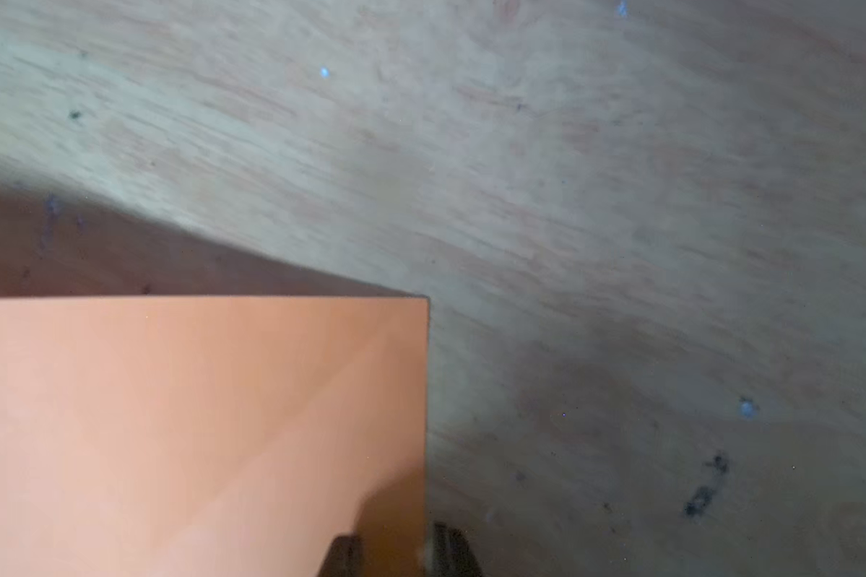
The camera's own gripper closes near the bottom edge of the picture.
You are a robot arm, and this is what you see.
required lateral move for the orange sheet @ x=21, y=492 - left
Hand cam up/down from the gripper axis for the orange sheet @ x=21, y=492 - up
